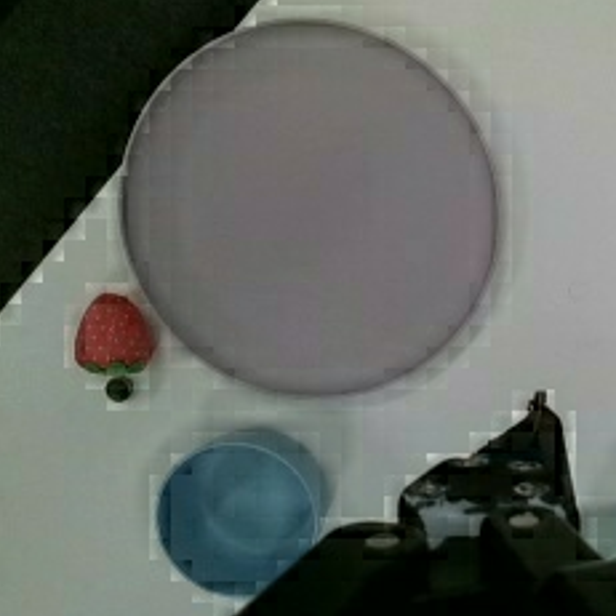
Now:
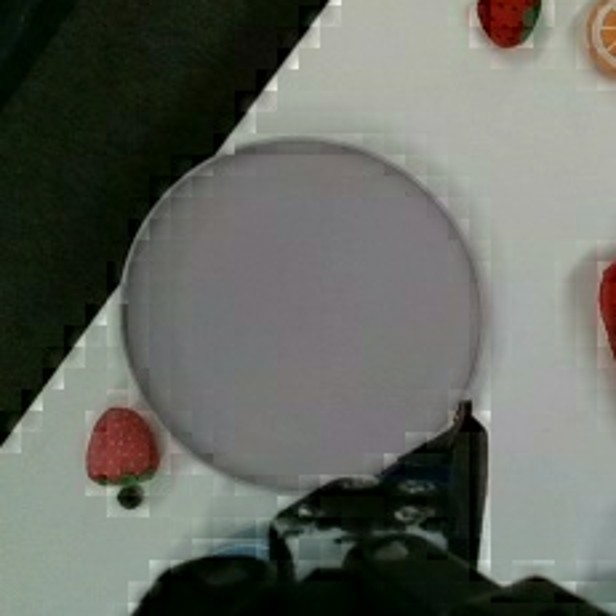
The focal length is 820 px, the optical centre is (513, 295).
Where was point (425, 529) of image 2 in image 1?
on the gripper
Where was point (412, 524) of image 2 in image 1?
on the gripper
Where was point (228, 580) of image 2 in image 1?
on the gripper
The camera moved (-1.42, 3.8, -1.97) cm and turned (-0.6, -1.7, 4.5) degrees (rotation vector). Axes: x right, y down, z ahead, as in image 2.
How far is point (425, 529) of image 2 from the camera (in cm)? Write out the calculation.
In image 1: it moves with the camera, so can't triangulate
Depth ≈ 10.9 cm
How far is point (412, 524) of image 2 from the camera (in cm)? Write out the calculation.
In image 1: it moves with the camera, so can't triangulate
Depth ≈ 11.3 cm
